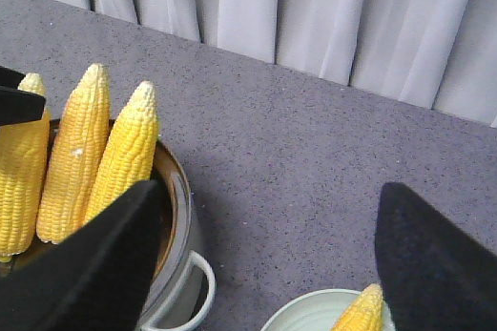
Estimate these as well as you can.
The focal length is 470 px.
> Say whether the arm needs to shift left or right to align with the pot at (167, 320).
left
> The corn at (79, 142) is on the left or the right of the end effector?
left
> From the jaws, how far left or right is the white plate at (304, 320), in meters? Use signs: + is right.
0.036
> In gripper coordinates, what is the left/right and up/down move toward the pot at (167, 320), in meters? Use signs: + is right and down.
[-0.084, 0.241]
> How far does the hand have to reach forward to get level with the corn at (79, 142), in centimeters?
29.8
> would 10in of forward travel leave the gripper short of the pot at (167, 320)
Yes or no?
No.
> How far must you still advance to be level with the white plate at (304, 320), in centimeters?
26.2
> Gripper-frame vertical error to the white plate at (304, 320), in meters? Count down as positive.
0.308
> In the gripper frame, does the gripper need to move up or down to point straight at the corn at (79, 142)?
down
